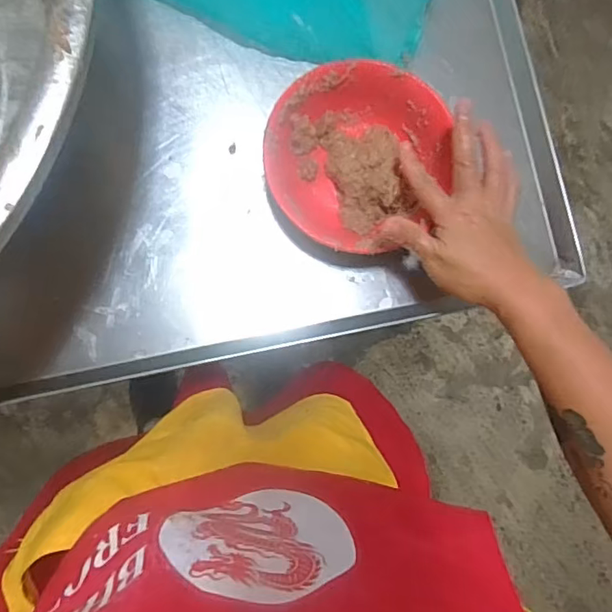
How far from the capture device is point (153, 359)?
47.1cm

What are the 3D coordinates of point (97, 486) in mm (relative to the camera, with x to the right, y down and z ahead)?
(-136, 118, 341)

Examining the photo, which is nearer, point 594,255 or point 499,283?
point 499,283

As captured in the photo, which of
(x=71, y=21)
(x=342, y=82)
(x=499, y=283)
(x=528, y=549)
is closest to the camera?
(x=71, y=21)

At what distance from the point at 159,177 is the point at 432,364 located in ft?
3.117

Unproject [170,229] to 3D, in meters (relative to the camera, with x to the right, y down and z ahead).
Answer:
(-0.127, -0.072, 0.484)

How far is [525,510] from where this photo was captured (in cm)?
126.4

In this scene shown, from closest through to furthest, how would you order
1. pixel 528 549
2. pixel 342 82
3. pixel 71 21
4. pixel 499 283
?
pixel 71 21 → pixel 499 283 → pixel 342 82 → pixel 528 549

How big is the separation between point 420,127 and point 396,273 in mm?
139

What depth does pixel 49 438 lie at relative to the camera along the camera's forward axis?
1190mm

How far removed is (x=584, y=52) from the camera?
55.04 inches

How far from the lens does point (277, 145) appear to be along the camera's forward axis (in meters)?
0.455

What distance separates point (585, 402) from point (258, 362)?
0.961 meters

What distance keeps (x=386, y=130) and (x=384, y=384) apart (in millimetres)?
864

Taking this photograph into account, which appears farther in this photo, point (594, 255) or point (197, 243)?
point (594, 255)

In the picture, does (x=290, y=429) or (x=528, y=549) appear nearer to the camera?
(x=290, y=429)

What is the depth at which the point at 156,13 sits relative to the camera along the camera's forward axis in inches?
19.40

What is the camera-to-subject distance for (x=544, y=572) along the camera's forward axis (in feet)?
4.069

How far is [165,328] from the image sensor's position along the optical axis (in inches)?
18.72

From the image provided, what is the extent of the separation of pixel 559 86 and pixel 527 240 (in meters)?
1.150

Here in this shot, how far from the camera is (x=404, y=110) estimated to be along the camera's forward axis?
0.478 meters

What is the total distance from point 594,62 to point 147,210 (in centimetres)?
142.2

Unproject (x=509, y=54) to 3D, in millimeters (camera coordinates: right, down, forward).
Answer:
(203, -252, 513)
